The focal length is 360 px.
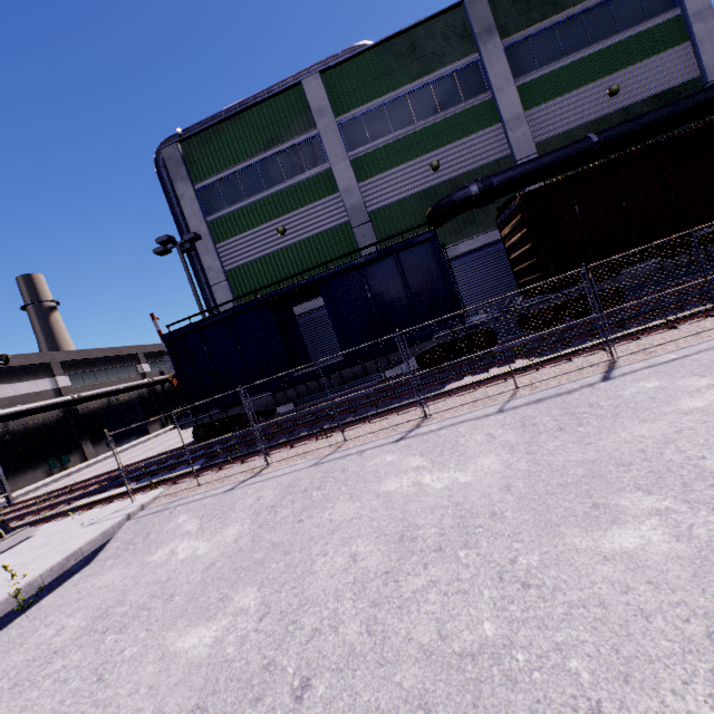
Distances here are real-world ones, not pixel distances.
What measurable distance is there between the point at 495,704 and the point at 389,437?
5.61 meters

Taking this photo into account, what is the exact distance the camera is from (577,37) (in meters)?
15.8

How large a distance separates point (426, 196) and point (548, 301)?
8.27 m

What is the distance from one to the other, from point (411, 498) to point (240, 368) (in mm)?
9935

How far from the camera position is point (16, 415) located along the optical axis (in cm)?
2822

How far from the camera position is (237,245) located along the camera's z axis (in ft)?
61.1

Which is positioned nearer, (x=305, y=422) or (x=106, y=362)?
(x=305, y=422)

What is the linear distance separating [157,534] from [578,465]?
8120 millimetres

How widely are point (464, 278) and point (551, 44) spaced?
35.4ft

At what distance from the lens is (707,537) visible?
3.04 m

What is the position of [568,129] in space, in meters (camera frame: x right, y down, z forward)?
(9.48, -10.18, 16.02)

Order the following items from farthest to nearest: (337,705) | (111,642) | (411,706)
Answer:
(111,642), (337,705), (411,706)

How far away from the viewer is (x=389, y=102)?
55.9 feet

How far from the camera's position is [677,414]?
5.20 m

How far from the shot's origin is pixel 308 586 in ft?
14.0

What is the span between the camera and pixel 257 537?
19.9ft

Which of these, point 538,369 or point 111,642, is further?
point 538,369

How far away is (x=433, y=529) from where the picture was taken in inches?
178

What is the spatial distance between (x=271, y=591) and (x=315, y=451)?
4.45 metres

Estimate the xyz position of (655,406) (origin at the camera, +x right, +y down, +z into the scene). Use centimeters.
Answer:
(465, 77, 557)

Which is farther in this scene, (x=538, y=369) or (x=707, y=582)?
(x=538, y=369)

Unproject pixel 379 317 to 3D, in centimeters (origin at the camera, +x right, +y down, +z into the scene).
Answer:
(82, -142, 1281)

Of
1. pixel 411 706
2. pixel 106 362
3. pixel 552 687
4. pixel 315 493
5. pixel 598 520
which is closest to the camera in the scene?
pixel 552 687
